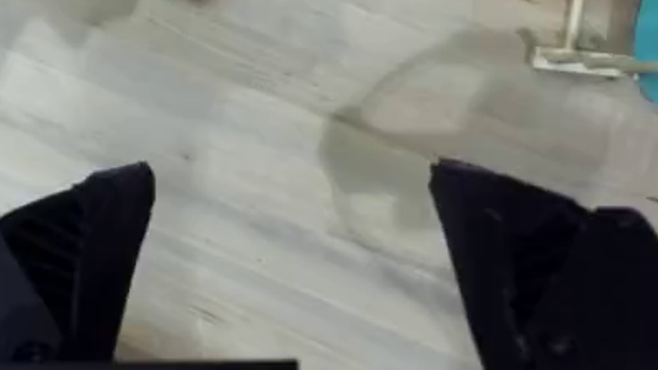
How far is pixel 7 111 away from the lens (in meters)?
0.52

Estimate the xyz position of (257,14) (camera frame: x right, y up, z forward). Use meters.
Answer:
(-0.058, 0.138, 0.478)

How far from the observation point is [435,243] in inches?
19.60

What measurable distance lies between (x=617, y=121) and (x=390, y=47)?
0.18 metres

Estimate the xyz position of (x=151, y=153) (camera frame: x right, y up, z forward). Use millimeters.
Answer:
(-152, 27, 511)

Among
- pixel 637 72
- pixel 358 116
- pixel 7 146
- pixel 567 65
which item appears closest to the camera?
pixel 637 72

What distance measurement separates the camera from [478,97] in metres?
0.47

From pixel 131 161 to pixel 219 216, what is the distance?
0.09 m

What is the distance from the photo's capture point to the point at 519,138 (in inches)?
18.68

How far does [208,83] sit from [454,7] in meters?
0.21

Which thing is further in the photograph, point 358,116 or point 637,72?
point 358,116

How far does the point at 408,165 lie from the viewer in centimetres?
48.8

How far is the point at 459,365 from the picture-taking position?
0.52m

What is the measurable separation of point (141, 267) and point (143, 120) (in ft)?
0.43

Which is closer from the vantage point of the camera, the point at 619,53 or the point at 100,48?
the point at 619,53

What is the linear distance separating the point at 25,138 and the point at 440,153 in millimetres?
359

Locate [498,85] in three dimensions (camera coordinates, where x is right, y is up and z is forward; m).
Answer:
(0.128, 0.077, 0.468)

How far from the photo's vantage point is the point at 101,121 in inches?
20.11

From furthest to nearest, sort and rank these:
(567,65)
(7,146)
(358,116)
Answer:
(7,146)
(358,116)
(567,65)

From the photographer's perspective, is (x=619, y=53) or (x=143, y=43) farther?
(x=143, y=43)

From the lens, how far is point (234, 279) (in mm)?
524

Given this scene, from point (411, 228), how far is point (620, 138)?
0.17m

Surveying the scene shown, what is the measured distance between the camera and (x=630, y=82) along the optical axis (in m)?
0.46
